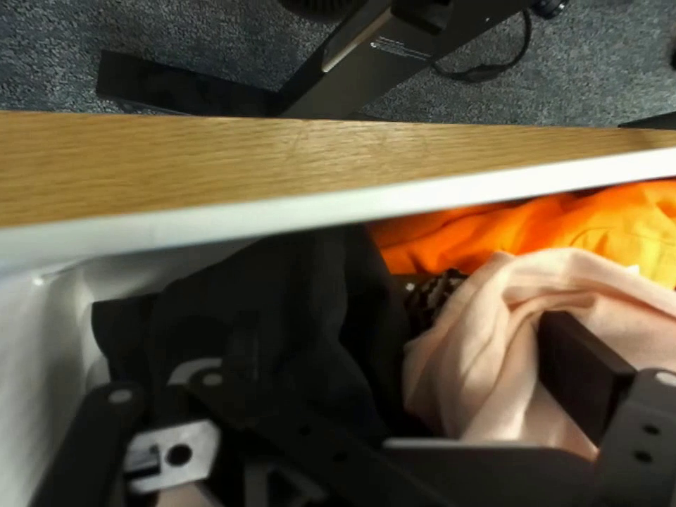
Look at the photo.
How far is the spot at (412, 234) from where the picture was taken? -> 0.247 m
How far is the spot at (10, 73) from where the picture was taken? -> 0.740 m
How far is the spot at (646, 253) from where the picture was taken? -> 0.245 m
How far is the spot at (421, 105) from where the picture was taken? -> 1.027 m
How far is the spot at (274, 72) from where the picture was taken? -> 0.871 m
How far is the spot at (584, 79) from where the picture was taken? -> 1.189 m
